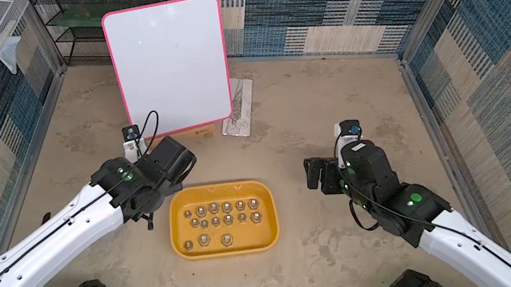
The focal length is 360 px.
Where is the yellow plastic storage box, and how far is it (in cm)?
(227, 218), 87.8 cm
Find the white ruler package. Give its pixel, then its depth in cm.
(238, 123), 105.6 cm
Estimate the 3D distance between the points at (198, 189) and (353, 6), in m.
0.723
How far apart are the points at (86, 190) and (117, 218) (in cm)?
5.8
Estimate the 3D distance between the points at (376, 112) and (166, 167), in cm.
75.4
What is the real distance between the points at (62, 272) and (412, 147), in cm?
93.0
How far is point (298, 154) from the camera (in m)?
1.002
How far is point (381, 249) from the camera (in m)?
0.844
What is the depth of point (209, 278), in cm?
81.1
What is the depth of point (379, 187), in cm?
58.5
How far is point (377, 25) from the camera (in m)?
1.177
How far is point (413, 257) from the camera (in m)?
0.838
